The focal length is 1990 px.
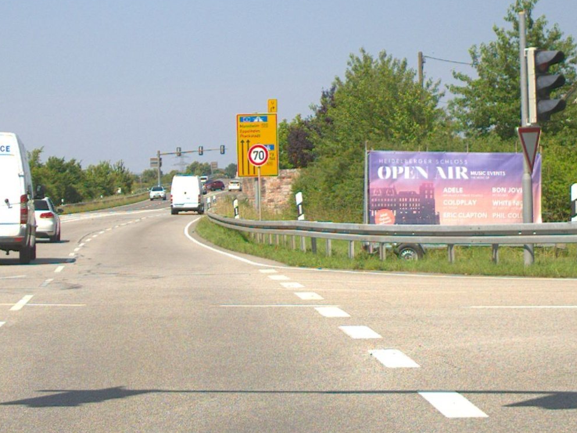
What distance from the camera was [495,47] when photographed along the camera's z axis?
58027 mm

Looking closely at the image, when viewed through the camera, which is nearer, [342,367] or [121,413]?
[121,413]

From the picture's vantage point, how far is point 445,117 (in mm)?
65257

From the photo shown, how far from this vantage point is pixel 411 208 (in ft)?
126

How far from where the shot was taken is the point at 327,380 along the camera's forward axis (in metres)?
14.4

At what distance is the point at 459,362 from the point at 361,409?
310 cm

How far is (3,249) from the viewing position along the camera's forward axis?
1553 inches

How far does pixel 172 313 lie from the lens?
22010 mm

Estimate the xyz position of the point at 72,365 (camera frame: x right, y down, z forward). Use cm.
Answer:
(-172, 118, 1584)

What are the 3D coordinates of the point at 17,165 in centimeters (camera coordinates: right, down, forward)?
(-526, -98, 3847)

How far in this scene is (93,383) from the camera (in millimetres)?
14356

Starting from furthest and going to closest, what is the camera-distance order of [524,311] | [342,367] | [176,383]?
[524,311] → [342,367] → [176,383]

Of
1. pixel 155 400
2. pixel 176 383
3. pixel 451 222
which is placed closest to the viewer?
pixel 155 400

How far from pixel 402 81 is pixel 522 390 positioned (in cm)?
6258

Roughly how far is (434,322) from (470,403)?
708cm

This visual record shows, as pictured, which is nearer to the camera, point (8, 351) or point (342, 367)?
point (342, 367)

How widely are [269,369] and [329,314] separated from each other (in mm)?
5884

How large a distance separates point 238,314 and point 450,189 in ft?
56.2

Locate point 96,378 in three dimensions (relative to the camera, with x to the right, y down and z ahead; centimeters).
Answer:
(-143, 120, 1478)

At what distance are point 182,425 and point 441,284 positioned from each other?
15204 mm

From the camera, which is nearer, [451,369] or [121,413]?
[121,413]

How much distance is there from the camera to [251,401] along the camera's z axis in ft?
43.7

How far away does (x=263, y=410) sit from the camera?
1264 cm
